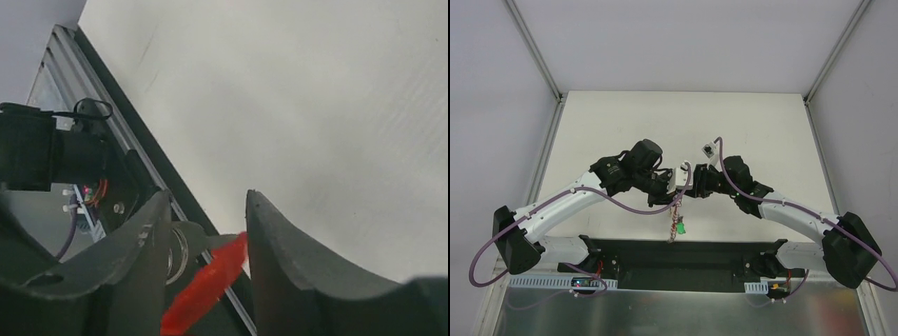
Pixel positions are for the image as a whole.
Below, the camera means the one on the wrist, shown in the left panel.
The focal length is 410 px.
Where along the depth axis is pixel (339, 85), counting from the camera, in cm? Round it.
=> 28
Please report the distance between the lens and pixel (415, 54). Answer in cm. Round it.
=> 25
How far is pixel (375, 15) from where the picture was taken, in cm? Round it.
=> 27
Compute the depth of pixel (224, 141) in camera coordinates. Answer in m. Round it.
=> 0.36
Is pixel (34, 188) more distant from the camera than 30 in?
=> No.
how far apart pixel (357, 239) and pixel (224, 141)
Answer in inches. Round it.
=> 6
